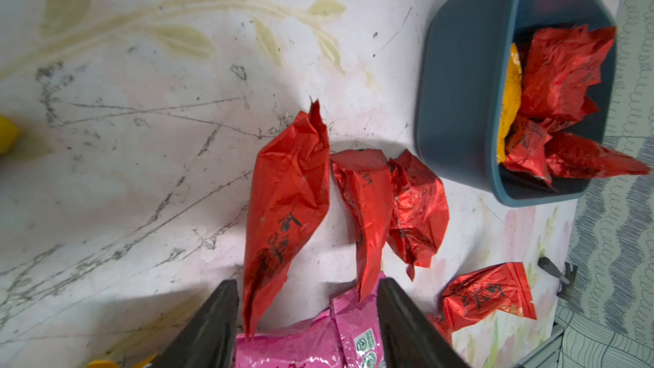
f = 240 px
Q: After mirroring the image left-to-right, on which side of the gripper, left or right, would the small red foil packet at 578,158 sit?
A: left
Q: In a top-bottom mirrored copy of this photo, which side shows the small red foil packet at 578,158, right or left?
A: right
